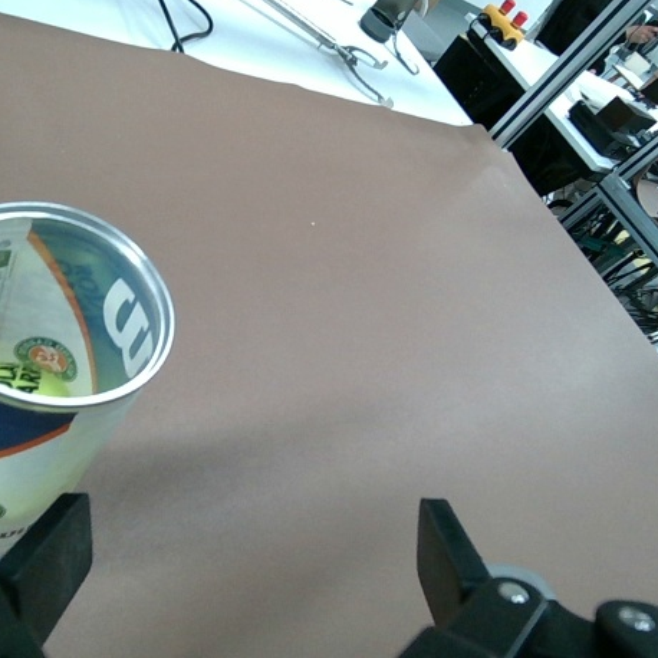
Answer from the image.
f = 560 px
The can closer than 5.5cm to the fingertips? Write 1 for yes and 0 for no.

0

What forward distance along the approach axis separates the fingertips from the yellow-green tennis ball? A rough figure will do. Answer in a sentence.

Counting only the direction the gripper points, the yellow-green tennis ball is ahead of the jaw tips by 7cm.

Sideways move to line up with the yellow-green tennis ball, please. A rough figure will do. Answer in a sentence.

The left/right displacement of the yellow-green tennis ball relative to the tool tip is 10cm to the left.

For alignment with the yellow-green tennis ball, how much vertical motion in the tool frame does the gripper need? A rough figure will do. Answer in a sentence.

Looking through the wrist camera, the vertical separation between the gripper's forward line and the yellow-green tennis ball is 3cm up.

